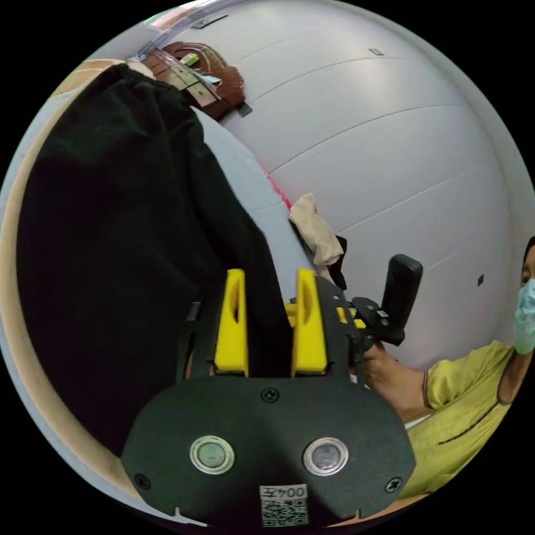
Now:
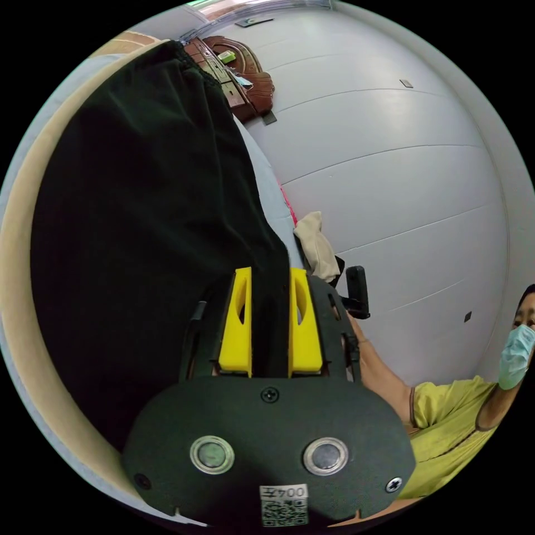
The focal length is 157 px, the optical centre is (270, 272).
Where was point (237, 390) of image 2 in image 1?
on the gripper
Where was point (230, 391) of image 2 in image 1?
on the gripper
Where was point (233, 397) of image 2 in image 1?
on the gripper
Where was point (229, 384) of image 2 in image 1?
on the gripper
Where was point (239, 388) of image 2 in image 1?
on the gripper
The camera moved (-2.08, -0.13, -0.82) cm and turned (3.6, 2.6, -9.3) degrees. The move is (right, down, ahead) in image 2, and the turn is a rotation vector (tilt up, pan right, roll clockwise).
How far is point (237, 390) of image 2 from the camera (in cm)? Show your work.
Match in image 1: it moves with the camera, so can't triangulate
Estimated depth ≈ 4.6 cm
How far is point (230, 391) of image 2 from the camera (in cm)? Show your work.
Match in image 1: it moves with the camera, so can't triangulate
Estimated depth ≈ 4.6 cm
